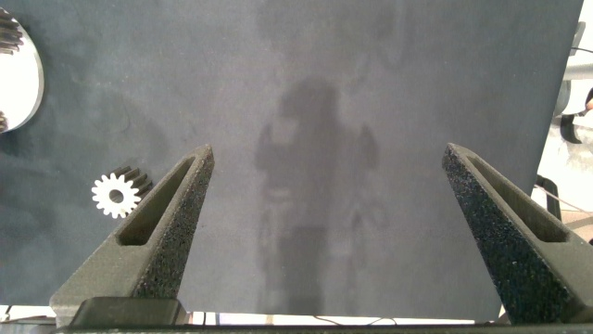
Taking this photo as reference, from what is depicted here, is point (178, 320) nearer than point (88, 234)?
Yes

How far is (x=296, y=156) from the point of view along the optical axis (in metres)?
0.334

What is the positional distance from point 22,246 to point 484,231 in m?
0.482

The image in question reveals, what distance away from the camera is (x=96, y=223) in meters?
0.354

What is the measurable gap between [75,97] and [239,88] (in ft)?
0.575

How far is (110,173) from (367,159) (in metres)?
0.287

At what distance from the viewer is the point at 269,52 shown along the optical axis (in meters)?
0.305

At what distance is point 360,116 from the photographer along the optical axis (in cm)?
32.2

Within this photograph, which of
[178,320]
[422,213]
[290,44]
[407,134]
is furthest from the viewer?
[422,213]

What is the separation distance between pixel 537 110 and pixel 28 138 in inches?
21.83

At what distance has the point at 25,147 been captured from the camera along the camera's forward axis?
33.1 cm

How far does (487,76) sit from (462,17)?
0.216 ft

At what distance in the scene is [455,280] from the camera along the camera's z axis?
1.233 feet

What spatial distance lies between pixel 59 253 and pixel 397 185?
415 millimetres

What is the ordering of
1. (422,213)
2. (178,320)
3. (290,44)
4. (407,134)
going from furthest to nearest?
(422,213) > (407,134) > (290,44) > (178,320)

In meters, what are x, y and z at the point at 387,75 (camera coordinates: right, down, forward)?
(0.090, -0.095, 0.311)

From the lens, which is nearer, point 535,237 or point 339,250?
point 535,237

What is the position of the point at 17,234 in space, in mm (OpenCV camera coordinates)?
(-339, 80, 358)

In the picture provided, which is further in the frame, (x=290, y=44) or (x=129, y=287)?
(x=290, y=44)

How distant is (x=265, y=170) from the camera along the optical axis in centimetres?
33.8

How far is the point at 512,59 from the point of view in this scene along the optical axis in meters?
0.307

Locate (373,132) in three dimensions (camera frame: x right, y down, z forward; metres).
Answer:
(0.079, -0.038, 0.327)

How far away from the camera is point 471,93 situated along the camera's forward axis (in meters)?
0.316
